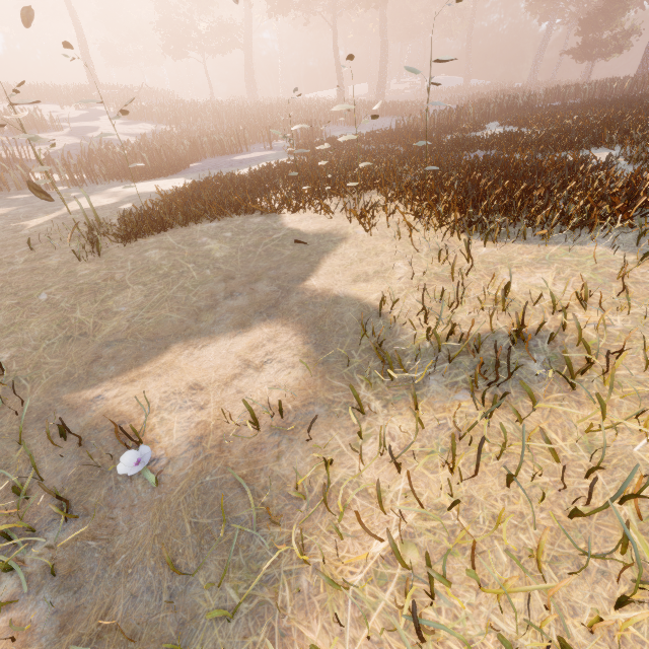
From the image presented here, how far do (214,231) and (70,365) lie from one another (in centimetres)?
359

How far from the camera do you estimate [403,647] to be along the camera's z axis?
1.57 m

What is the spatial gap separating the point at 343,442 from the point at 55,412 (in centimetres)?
290

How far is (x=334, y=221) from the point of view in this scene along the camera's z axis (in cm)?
605

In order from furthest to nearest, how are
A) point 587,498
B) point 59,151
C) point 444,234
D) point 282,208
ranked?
point 59,151, point 282,208, point 444,234, point 587,498

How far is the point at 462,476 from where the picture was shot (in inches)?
86.3

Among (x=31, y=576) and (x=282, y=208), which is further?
(x=282, y=208)

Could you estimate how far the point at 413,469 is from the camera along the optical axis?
231 centimetres

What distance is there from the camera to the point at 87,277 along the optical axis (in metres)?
5.24

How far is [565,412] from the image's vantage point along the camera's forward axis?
2.38 metres

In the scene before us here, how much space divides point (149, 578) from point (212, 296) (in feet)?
10.6

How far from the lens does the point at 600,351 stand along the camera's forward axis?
272 cm

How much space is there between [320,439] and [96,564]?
5.64 ft

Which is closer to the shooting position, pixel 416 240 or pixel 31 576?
pixel 31 576

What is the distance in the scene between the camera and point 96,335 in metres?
4.09

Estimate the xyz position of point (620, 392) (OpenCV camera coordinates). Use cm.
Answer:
(219, 51, 240)

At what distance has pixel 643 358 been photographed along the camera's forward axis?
2.58 m

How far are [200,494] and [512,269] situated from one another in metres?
4.04

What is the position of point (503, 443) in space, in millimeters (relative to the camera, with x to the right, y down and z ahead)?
(1190, 792, 2158)

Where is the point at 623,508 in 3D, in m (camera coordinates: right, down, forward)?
(1.69, 1.04, 1.83)

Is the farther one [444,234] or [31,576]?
[444,234]

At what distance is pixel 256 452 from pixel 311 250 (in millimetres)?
3418

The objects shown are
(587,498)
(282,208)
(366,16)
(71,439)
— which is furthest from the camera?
(366,16)
